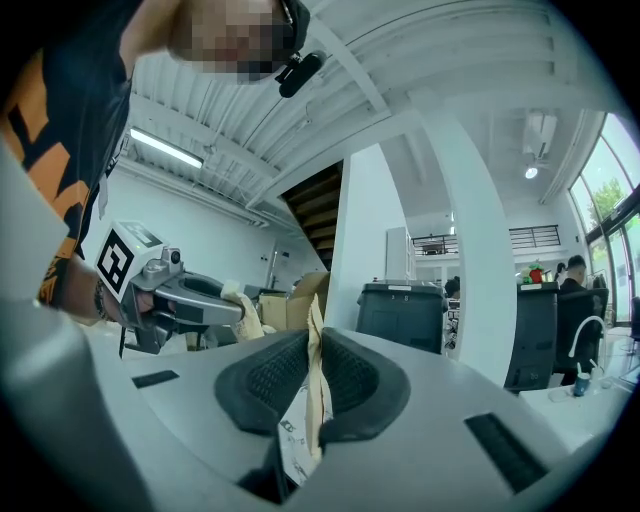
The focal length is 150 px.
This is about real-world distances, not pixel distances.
The distance separating the spot at x=418, y=134 and the spot at x=263, y=271 is roughly 4.2 m.
Along the camera's viewing axis, the spot at x=256, y=180 is 2.4 m out.
The range from the camera to the spot at x=182, y=252 is 2.4 m.
